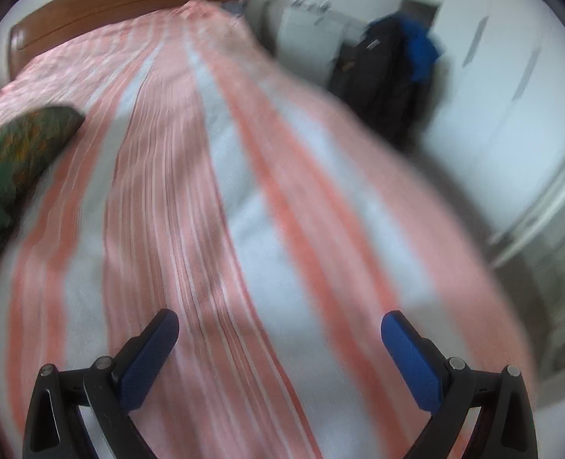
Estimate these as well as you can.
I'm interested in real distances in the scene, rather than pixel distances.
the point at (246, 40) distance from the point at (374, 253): 44 inches
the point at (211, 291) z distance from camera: 4 inches
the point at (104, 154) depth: 6 inches
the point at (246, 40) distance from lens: 32 inches
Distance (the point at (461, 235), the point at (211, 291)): 7 inches
